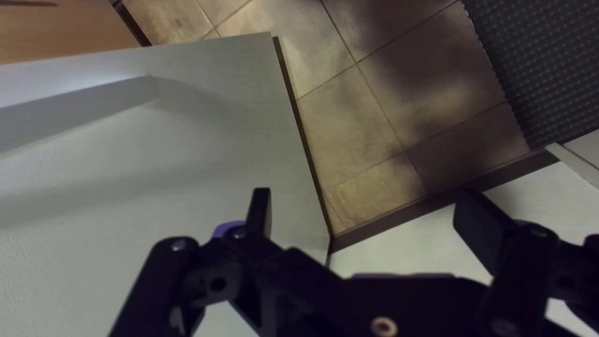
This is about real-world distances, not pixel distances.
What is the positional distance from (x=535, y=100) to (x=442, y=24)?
15.07 inches

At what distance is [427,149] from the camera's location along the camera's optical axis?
1198 mm

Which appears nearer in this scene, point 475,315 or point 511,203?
point 475,315

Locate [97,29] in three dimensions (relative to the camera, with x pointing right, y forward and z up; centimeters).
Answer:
(-57.3, 96.5, 39.3)

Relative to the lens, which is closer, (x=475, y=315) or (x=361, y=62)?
(x=475, y=315)

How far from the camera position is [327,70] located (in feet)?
3.772

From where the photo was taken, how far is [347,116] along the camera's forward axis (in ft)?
3.932

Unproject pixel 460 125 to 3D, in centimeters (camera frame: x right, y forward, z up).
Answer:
(53.1, 114.8, 14.7)

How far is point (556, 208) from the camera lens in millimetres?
928

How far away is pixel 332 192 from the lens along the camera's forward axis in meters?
1.329

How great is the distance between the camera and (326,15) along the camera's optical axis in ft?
3.555

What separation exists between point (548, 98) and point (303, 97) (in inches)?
30.38

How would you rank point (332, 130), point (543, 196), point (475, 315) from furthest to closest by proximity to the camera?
point (332, 130), point (543, 196), point (475, 315)

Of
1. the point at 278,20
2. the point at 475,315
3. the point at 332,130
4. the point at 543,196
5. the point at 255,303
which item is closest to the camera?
the point at 475,315

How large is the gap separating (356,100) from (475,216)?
3.491 feet

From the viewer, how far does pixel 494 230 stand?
0.429ft

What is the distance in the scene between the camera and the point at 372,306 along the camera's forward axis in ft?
0.251

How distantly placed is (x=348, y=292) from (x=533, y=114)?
126.8 centimetres

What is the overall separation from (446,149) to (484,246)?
1136 millimetres

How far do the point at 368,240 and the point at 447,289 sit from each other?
1.219m

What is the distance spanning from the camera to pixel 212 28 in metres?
1.158

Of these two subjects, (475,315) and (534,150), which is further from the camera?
(534,150)

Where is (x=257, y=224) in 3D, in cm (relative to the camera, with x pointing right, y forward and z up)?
(-1.6, 12.7, -2.0)
